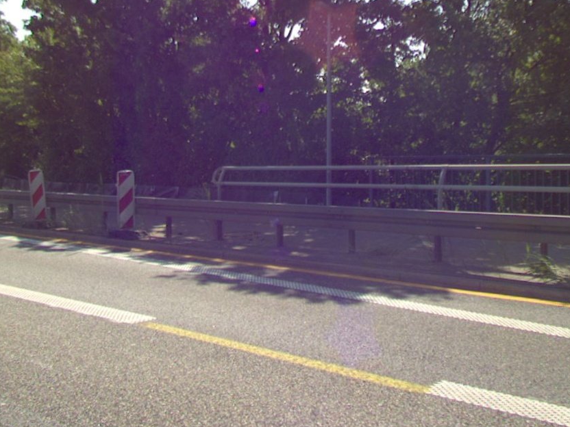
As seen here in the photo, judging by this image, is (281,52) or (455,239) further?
(281,52)

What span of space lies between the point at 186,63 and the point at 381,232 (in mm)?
9171

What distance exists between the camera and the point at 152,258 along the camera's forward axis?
35.9 ft

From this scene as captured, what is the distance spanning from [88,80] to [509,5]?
518 inches

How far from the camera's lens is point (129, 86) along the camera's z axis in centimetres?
1969

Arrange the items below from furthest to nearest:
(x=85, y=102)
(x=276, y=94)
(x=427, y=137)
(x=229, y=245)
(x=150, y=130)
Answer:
(x=85, y=102) > (x=150, y=130) > (x=276, y=94) > (x=427, y=137) > (x=229, y=245)

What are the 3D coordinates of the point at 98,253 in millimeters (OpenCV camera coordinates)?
(-3196, 659, 11713)

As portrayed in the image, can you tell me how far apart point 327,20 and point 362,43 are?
1.34 m

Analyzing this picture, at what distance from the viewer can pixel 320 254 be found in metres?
10.1

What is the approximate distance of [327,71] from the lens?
1675 centimetres

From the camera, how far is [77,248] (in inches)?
487

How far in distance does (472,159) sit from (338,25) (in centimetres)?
410

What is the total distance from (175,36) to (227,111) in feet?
10.1

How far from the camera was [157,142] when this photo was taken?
19.5 metres

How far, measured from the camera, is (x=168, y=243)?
1192 centimetres

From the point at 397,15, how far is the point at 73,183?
48.5ft

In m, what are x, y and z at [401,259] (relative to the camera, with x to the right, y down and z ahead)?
(1.47, 0.56, 8.81)

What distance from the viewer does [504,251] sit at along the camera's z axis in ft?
32.1

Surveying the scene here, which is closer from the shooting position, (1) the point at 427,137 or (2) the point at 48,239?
(2) the point at 48,239

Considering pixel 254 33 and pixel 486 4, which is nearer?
pixel 486 4

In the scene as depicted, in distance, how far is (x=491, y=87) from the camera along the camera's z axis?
48.6ft

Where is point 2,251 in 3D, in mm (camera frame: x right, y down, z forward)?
(-4932, 637, 11868)

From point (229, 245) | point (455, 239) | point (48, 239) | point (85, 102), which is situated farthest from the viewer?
point (85, 102)
